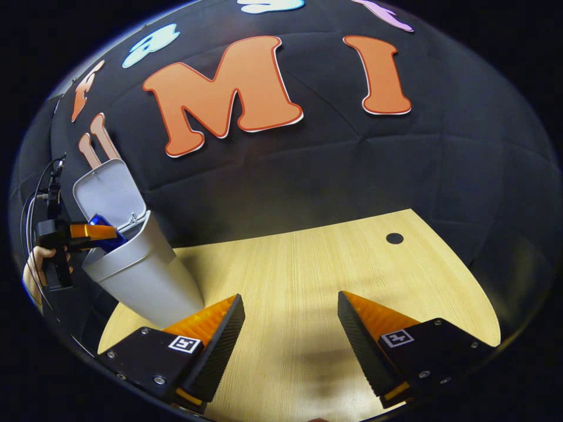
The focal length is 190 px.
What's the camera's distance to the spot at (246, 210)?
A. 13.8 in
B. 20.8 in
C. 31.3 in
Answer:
B. 20.8 in
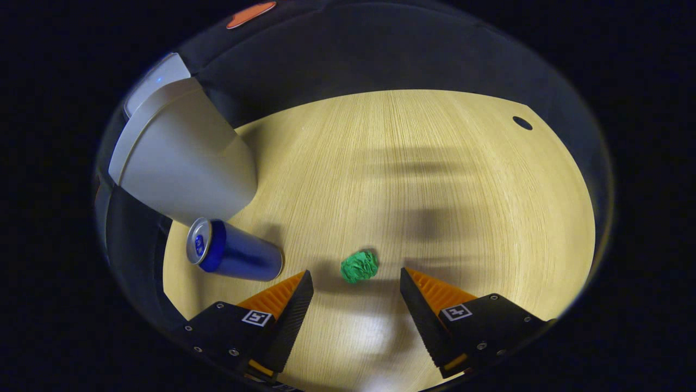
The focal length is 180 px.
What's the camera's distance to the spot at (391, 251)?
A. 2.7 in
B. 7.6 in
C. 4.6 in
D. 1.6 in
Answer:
B. 7.6 in
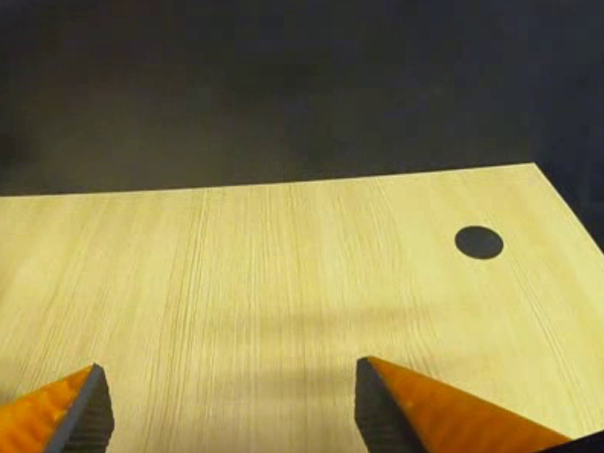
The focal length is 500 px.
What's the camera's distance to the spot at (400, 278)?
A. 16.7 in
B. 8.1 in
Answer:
A. 16.7 in
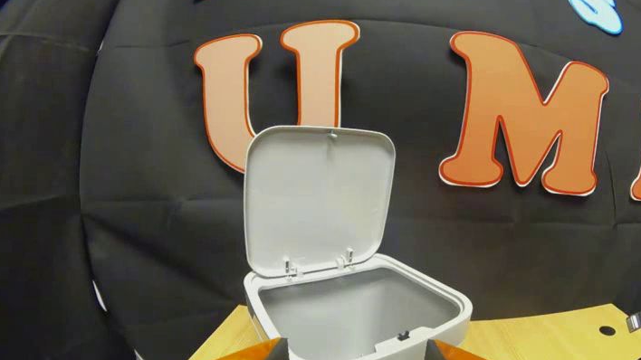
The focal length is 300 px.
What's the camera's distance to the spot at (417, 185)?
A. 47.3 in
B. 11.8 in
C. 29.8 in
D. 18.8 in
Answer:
D. 18.8 in
